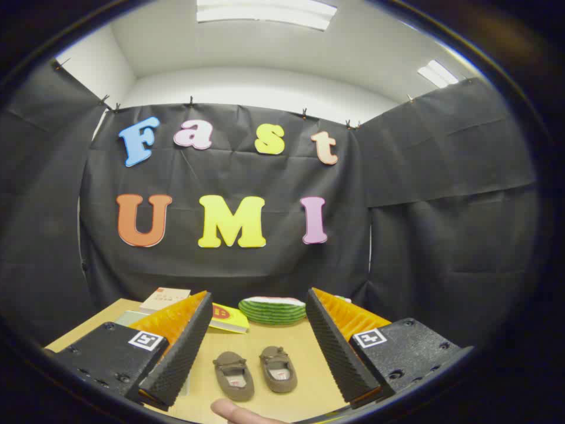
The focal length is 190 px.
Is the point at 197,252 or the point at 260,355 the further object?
the point at 197,252

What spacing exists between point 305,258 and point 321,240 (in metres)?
0.155

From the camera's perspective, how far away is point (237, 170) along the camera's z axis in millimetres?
1051

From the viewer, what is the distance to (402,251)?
97.8 centimetres

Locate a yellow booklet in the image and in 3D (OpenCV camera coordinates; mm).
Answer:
(228, 318), at (-198, 472, 618)

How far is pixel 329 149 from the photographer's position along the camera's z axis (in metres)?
1.256

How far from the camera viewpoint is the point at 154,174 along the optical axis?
889mm

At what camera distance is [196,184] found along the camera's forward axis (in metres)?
0.963

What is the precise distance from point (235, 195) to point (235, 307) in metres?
0.701

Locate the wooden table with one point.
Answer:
(299, 342)

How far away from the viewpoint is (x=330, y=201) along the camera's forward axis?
1175mm

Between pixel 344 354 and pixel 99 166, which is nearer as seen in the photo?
pixel 344 354

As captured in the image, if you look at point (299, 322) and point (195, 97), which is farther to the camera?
point (195, 97)

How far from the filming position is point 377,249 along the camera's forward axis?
1.163 metres

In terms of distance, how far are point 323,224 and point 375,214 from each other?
0.404 m

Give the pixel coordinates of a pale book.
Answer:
[164, 298]

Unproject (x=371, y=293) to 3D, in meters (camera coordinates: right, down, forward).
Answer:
(0.628, 0.623, 1.117)

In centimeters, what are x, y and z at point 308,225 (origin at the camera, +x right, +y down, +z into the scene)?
(15.4, 9.1, 111.4)

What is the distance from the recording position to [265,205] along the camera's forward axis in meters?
1.065

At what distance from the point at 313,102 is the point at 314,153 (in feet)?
2.129
